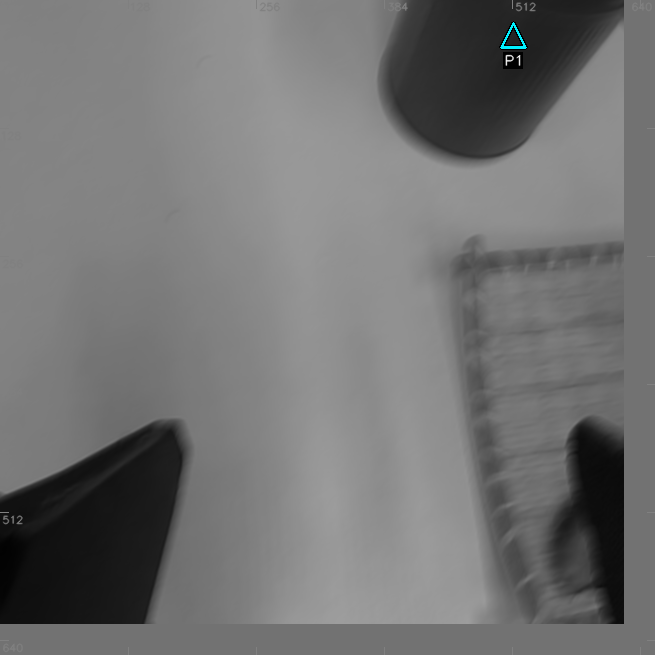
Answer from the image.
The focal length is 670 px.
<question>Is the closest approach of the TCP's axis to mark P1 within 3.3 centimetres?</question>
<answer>No</answer>
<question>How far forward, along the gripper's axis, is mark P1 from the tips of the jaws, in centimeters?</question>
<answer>22.1 centimetres</answer>
